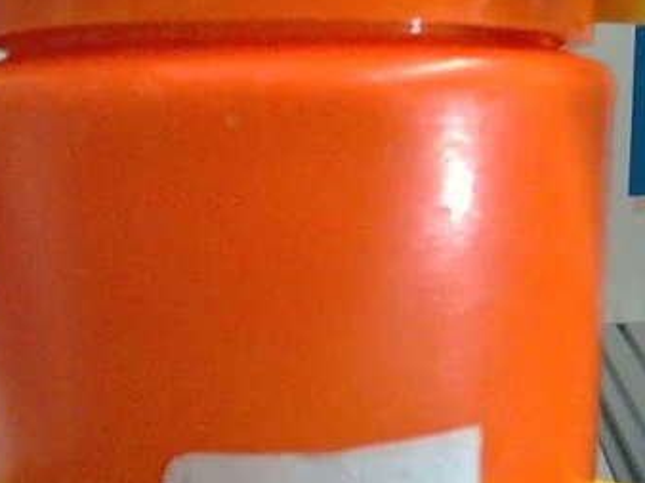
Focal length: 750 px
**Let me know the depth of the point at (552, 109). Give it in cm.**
5.3 cm

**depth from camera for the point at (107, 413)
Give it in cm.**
5.0 cm

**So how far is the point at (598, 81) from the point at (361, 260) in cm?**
2.4 cm

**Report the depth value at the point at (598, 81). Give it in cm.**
5.7 cm

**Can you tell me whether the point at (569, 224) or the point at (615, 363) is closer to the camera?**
The point at (569, 224)

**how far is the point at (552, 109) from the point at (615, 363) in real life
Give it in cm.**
64.7 cm

